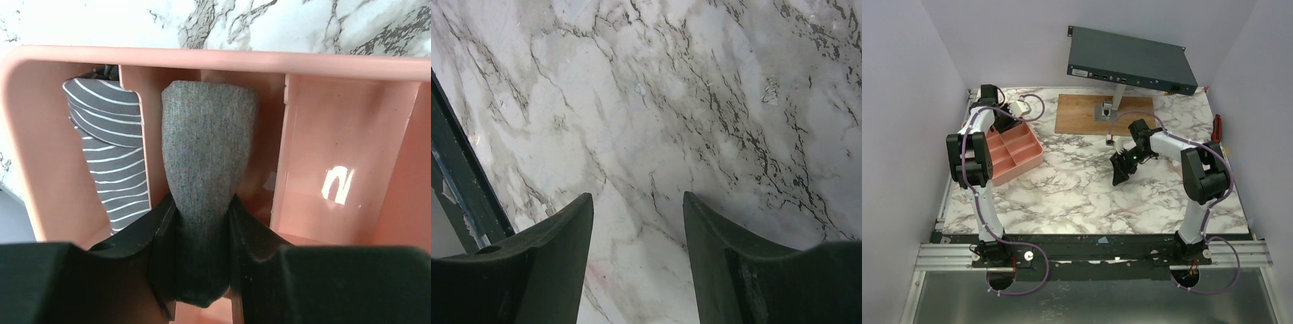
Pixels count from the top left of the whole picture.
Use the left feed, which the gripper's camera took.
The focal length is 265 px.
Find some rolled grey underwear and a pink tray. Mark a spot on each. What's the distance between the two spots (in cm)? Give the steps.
Rolled grey underwear: at (207, 148), depth ≈ 10.8 cm
Pink tray: at (337, 60), depth ≈ 6.7 cm
Offset in the image plane ≈ 4.0 cm
Depth offset = 10.8 - 6.7 = 4.1 cm
Total distance = √(offset in the image plane² + depth offset²) = √(4.0² + 4.1²) = 5.7 cm
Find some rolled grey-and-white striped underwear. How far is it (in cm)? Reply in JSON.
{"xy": [111, 155], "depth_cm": 13.0}
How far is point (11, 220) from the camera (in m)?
0.31
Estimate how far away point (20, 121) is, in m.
0.12
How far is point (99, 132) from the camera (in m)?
0.12
